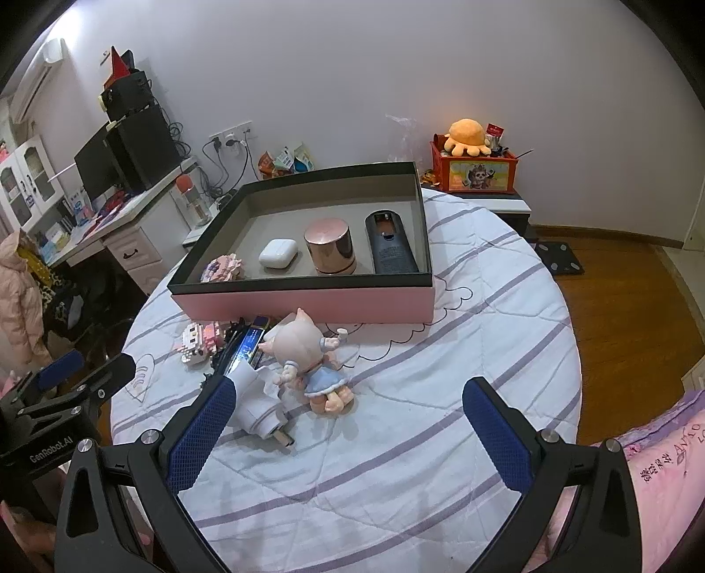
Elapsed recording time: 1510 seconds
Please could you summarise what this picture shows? A two-fingered gripper reaches over a striped white cloth holding a shallow open box of small items, with a toy figure and other objects in front of it and a room with a desk behind.
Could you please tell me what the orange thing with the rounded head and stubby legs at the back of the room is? A plush octopus toy
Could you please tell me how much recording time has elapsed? 1510 seconds
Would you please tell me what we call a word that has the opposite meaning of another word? An antonym
Which of these two is further from the camera: the surface at x=434, y=162, the rose-gold jar located at x=329, y=247? The surface at x=434, y=162
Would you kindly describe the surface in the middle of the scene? It is a rounded surface covered with a white quilted cloth that has purple-grey stripes.
